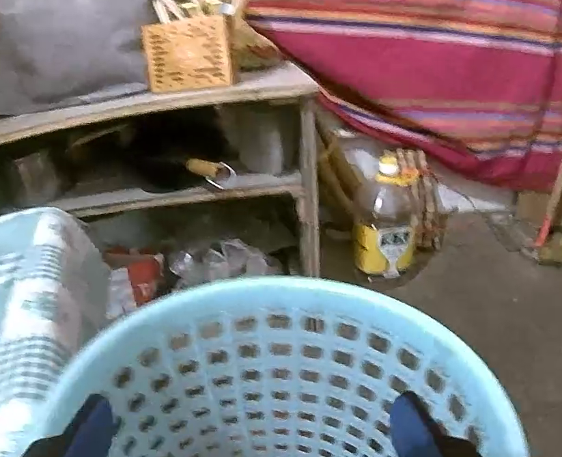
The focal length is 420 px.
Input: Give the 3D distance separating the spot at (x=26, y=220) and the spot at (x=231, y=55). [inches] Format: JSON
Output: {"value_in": 17.2}
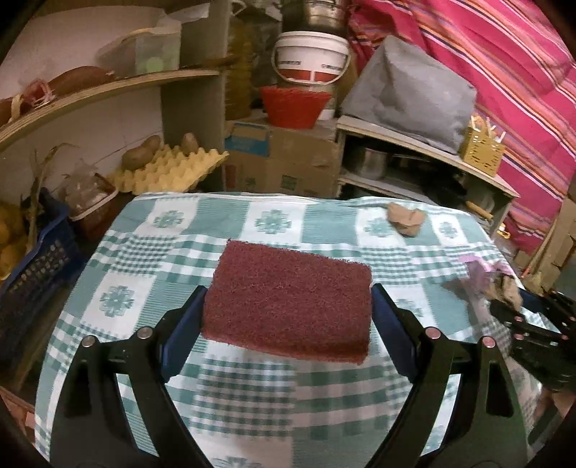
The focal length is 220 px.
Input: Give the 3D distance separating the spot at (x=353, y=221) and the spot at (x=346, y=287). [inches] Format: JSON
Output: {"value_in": 9.2}
